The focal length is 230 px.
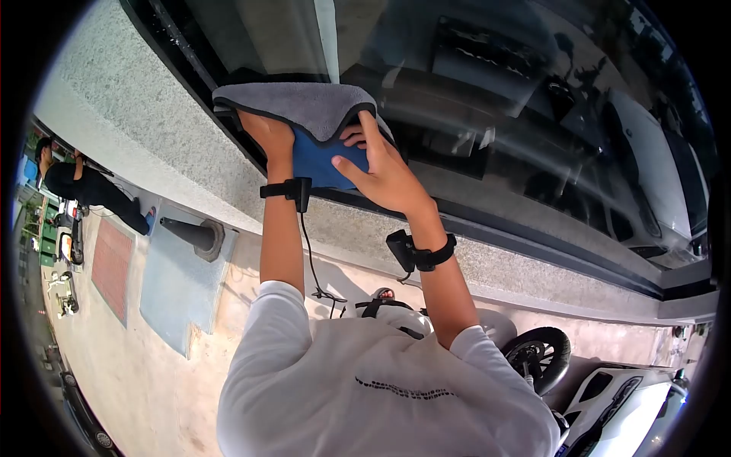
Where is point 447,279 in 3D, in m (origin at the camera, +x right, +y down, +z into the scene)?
(0.116, 0.072, 0.331)

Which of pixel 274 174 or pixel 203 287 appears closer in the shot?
pixel 274 174

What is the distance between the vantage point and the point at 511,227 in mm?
545

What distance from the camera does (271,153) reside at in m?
0.37

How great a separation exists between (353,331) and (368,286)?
3.477 ft

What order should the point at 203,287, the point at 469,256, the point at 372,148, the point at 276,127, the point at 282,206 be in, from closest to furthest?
the point at 372,148 → the point at 276,127 → the point at 282,206 → the point at 469,256 → the point at 203,287

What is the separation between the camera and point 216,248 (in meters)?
1.47

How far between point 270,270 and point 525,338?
1.54m

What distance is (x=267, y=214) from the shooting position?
1.250 ft

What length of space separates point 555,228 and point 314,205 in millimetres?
726

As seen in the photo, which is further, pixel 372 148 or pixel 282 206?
pixel 282 206

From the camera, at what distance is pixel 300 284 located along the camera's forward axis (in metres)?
0.39

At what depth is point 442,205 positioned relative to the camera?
576mm

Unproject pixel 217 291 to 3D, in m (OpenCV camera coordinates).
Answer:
(-1.136, 0.451, 1.448)

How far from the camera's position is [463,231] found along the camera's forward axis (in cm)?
55.4

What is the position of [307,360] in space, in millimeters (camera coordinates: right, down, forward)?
(-78, 164, 256)

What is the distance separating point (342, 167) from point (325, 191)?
0.28 metres

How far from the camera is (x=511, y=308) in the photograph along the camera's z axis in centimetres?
131.4

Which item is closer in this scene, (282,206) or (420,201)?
(420,201)

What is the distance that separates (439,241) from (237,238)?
1.67 meters

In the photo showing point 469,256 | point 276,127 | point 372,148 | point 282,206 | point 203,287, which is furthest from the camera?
point 203,287

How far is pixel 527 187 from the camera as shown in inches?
50.61

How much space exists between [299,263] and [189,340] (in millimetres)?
1894
